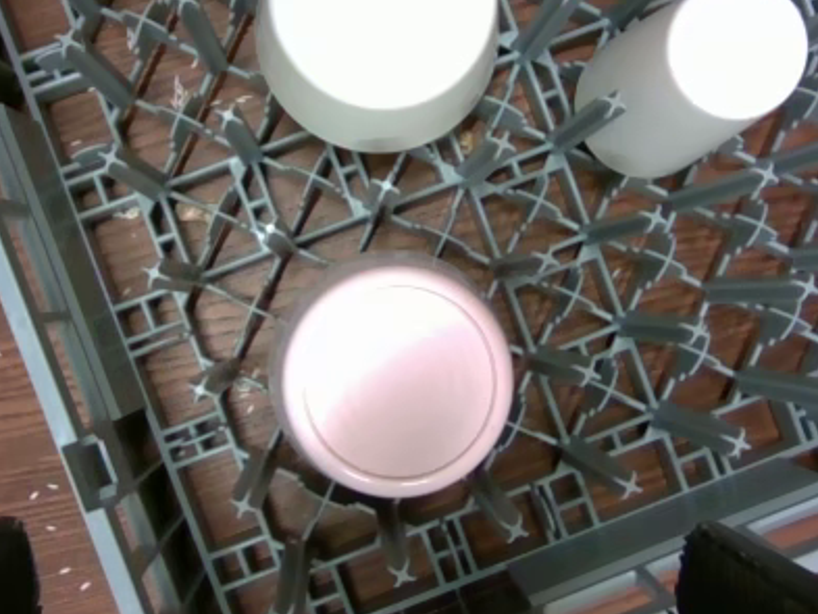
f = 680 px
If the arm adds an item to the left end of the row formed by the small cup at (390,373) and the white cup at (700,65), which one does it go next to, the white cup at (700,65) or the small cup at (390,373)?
The small cup.
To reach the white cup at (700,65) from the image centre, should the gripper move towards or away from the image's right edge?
Towards.
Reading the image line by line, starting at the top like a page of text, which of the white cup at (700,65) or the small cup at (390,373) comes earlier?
The white cup.
